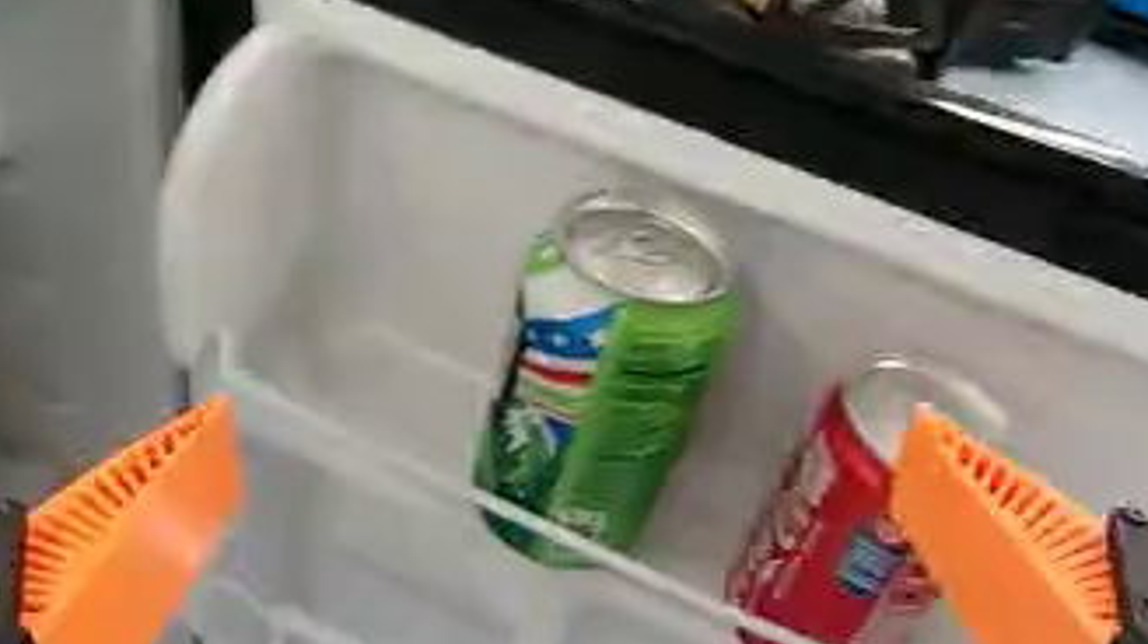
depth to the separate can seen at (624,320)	22.3 centimetres
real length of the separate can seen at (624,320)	10.4 centimetres
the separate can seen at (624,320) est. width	5.8 centimetres
